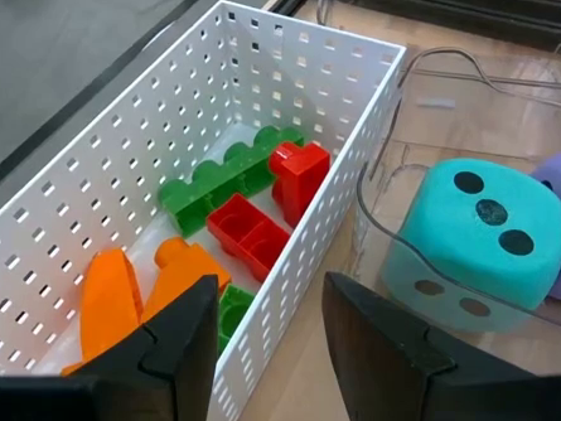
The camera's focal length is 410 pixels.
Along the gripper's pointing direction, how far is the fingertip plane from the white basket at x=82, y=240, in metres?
about 0.152 m
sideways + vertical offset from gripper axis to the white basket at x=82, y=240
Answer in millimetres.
left 113 mm / down 50 mm
